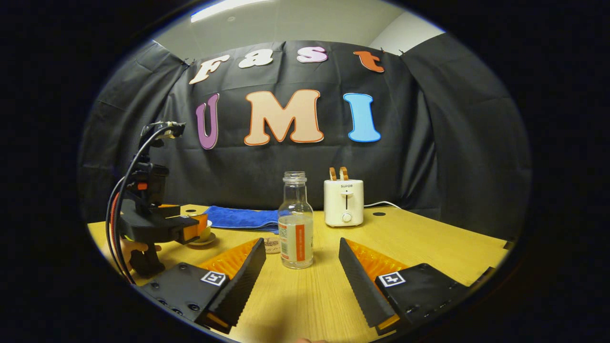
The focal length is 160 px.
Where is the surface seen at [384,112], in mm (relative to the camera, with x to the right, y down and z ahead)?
(412, -374, 662)

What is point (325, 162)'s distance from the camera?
26.87 inches

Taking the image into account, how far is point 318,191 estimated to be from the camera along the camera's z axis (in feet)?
2.291

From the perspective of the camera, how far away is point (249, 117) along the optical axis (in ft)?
2.206

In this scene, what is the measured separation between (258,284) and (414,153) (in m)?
0.862

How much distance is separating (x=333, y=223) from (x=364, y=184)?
30.8 centimetres

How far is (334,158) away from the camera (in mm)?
680

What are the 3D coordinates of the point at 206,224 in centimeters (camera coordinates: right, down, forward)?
(-22.3, 12.3, 27.0)

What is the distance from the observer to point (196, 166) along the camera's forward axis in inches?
26.46

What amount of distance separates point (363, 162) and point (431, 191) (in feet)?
1.524

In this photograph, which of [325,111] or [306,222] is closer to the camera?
[306,222]

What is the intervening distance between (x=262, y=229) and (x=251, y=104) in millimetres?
667

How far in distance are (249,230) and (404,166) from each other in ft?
2.511

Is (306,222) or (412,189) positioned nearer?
(306,222)

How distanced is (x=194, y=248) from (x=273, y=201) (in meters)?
0.479

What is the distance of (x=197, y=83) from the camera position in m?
0.654

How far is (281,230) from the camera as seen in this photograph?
239mm

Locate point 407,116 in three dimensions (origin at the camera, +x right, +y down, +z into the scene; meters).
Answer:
(0.562, -0.374, 0.647)

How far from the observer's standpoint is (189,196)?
66.8cm

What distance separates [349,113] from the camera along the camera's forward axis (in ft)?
2.198
